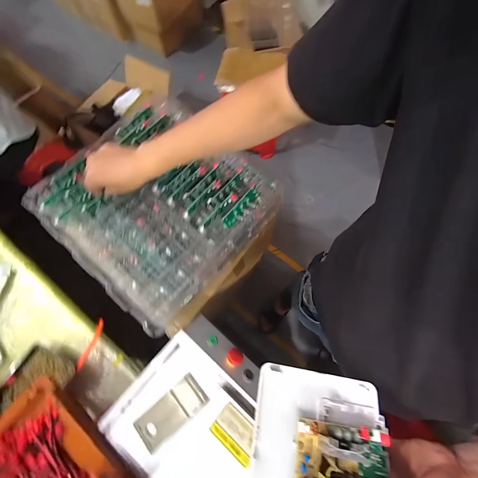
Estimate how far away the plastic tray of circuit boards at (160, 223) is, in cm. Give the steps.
Edges: (105, 131), (244, 276)
Physical size ≈ 43.1 cm
Apparent size = √((244 - 105)² + (276 - 131)²) = 201 px
Focal length ≈ 250 px
Depth = focal length × physical size / apparent size = 250 × 43.1 / 201 = 53.6 cm
